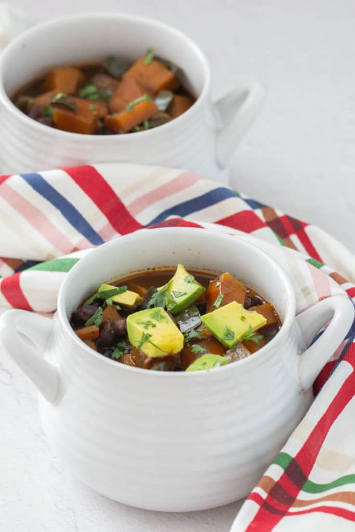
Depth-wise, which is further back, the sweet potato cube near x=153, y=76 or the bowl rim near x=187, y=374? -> The sweet potato cube.
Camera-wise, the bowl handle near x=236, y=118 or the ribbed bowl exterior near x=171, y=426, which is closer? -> The ribbed bowl exterior.
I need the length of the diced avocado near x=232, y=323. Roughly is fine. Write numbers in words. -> One inch.
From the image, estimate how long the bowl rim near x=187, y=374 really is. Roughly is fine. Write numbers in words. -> Four inches.
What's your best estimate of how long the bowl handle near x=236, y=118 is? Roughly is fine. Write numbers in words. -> Two inches.
